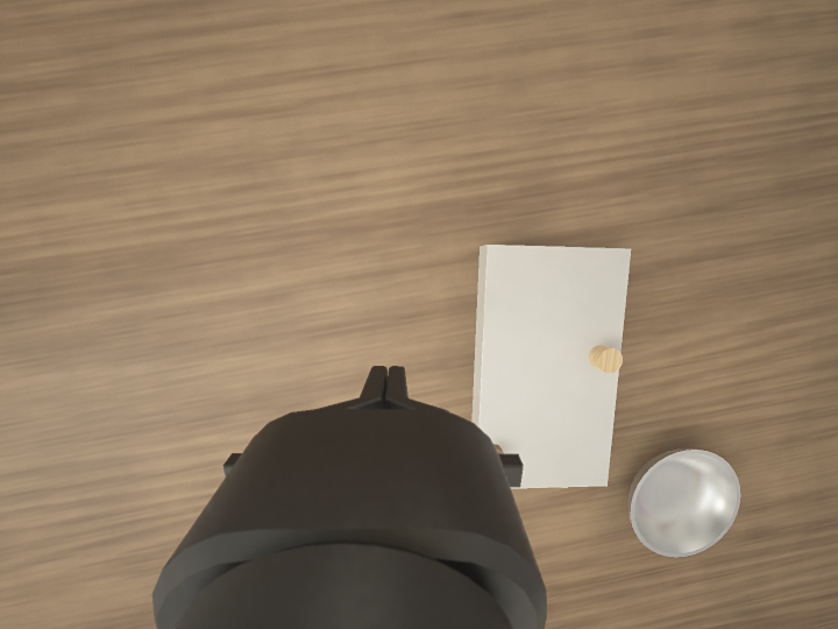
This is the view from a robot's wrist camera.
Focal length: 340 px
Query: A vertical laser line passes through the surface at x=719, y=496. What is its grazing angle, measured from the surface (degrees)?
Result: ~37°
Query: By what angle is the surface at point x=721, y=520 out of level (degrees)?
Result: ~64°
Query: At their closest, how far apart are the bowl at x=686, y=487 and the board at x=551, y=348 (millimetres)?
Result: ~20 millimeters
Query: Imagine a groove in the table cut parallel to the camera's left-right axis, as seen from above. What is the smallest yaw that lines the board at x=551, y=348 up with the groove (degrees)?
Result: ~89°
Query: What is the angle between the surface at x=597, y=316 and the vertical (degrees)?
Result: ~90°
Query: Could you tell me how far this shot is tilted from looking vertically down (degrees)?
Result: ~9°
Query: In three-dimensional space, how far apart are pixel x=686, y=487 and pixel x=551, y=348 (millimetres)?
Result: ~173 millimeters
